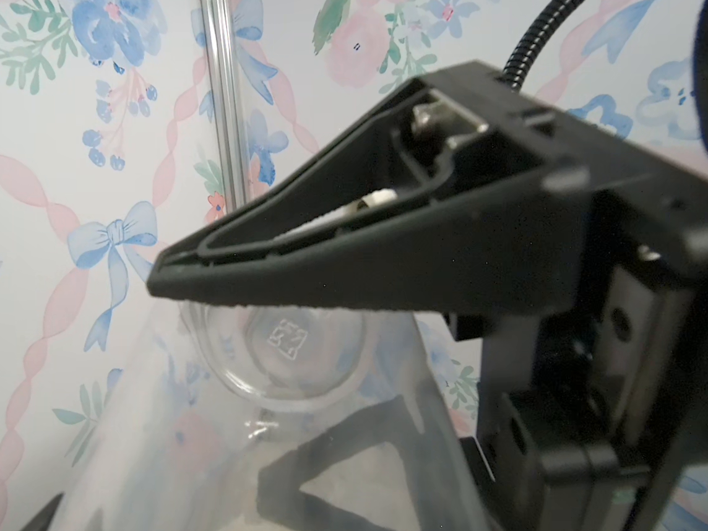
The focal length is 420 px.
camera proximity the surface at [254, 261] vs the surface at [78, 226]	The surface at [254, 261]
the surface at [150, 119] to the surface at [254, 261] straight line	22.4 inches
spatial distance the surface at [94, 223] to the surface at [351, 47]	16.0 inches
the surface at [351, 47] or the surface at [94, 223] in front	The surface at [94, 223]
